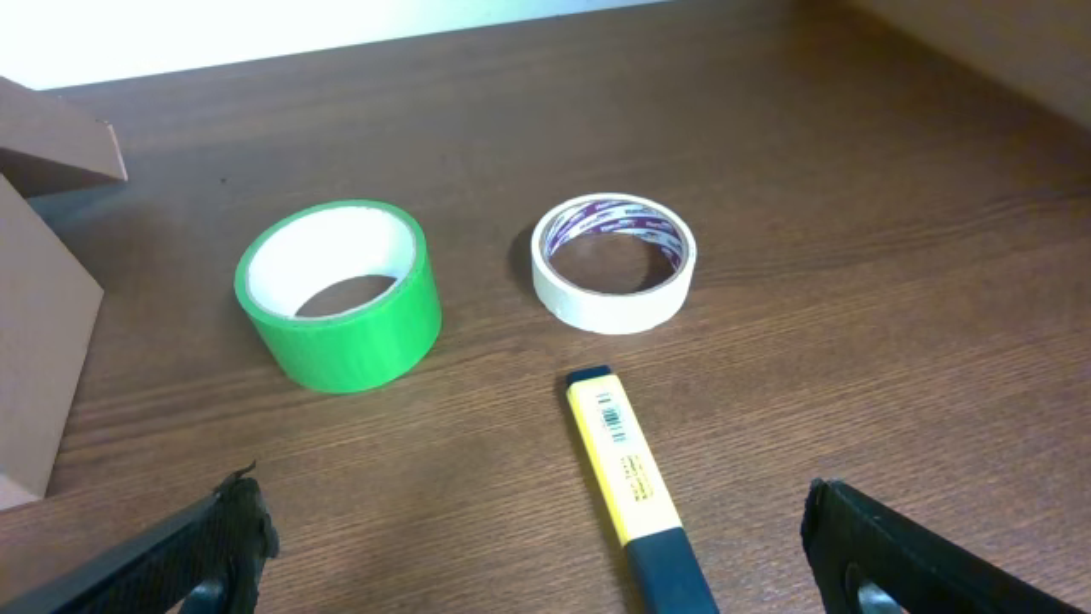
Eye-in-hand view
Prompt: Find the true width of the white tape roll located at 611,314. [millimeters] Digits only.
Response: 85

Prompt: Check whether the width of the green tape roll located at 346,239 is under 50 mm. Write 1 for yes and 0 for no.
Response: 0

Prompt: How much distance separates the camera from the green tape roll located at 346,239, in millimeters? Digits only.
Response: 300

